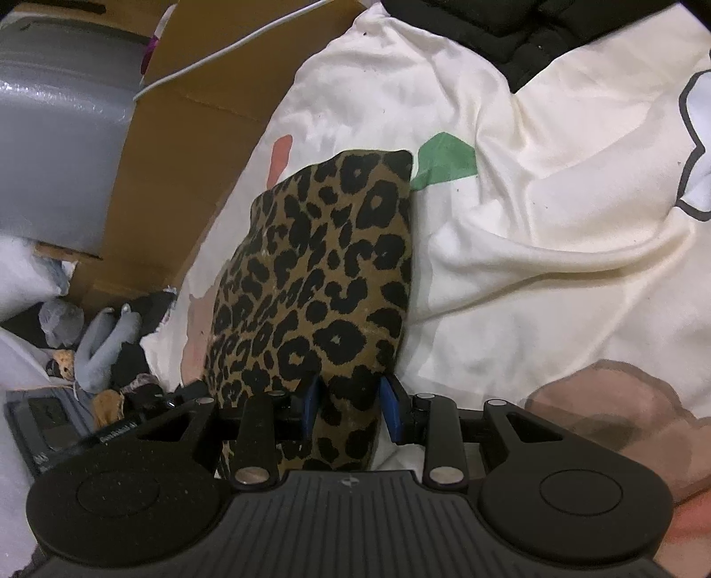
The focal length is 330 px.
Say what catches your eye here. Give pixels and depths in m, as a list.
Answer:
- leopard-print garment [320,276]: 0.174 m
- cardboard box [187,147]: 0.435 m

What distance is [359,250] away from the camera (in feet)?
0.55

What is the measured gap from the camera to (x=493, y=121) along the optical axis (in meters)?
0.14

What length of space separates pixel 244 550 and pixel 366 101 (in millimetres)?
288

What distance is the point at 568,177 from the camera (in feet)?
0.38

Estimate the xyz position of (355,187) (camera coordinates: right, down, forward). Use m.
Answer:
(-0.001, -0.062, 0.172)

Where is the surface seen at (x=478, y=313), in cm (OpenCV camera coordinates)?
(5.6, 0.5, 14.4)

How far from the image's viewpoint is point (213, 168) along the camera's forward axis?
48.8 centimetres

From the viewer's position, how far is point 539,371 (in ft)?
0.38

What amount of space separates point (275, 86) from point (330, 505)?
18.70 inches

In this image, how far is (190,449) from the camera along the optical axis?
62mm

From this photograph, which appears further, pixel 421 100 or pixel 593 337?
pixel 421 100

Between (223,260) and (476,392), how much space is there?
0.38m

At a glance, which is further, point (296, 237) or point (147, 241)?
point (147, 241)

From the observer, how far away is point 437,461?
0.06 metres

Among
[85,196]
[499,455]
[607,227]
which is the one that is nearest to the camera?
[499,455]

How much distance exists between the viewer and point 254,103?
15.46 inches

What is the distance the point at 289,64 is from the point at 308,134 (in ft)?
0.49
